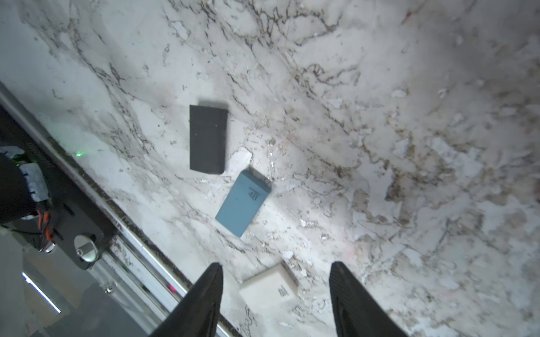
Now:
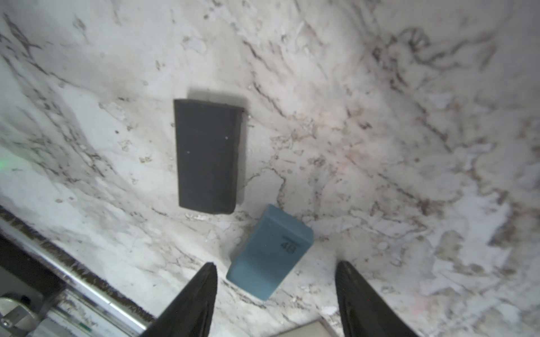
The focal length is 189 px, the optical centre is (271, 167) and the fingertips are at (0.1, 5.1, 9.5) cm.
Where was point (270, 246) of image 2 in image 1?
[242, 194]
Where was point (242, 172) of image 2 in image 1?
[227, 149]
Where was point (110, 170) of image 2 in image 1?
[152, 149]
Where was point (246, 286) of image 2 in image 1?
[227, 223]
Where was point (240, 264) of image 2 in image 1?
[223, 208]
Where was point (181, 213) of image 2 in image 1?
[192, 178]
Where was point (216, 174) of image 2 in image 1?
[211, 148]
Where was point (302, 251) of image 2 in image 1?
[262, 199]
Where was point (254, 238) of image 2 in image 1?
[232, 189]
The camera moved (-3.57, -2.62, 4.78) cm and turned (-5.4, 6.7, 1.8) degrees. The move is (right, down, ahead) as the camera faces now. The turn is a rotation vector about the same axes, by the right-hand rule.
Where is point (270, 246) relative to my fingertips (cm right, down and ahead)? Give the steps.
In image 1: (242, 194)
Lens distortion: small
Without the rotation = (242, 194) rotated by (5.4, -6.7, -1.8) degrees = (220, 178)
Parallax in y = 178 - 246 = -68 px
Pixels from centre = 178 - 167 = 11 px
Depth = (focal length · move down - pixels from centre · move ahead) / parallax = (189 · (-2.62) - 11 · 4.78) / (-68) = (-495.18 - 52.58) / (-68) = -547.76 / (-68) = 8.1 cm
Right of the camera ≈ 0.0 cm
Down from the camera ≈ 3.2 cm
From the fingertips = (right, down, depth) - fingertips = (0.0, 3.2, 8.1) - (0.1, 5.1, 9.5) = (-0.1, -1.9, -1.4) cm
Is that point where the fingertips would close? no
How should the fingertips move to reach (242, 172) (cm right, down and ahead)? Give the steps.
In image 1: (227, 149)
Lens distortion: small
Without the rotation = (227, 149) rotated by (5.4, -6.7, -1.8) degrees = (201, 132)
Parallax in x = 201 - 242 = -41 px
Pixels from centre = 201 - 271 = -70 px
Depth = (focal length · move right - pixels from centre · move ahead) / parallax = (189 · (-3.57) - (-70) · 4.78) / (-41) = (-674.73 - (-334.6)) / (-41) = -340.13 / (-41) = 8.3 cm
Right of the camera = (x - centre x) · depth / focal length = (242 - 271) · 8.3 / 189 = -1.3 cm
Down from the camera = (y - centre y) · depth / focal length = (172 - 167) · 8.3 / 189 = 0.2 cm
From the fingertips = (right, down, depth) - fingertips = (-1.3, 0.2, 8.3) - (0.1, 5.1, 9.5) = (-1.4, -4.9, -1.2) cm
Is that point where the fingertips would close? no
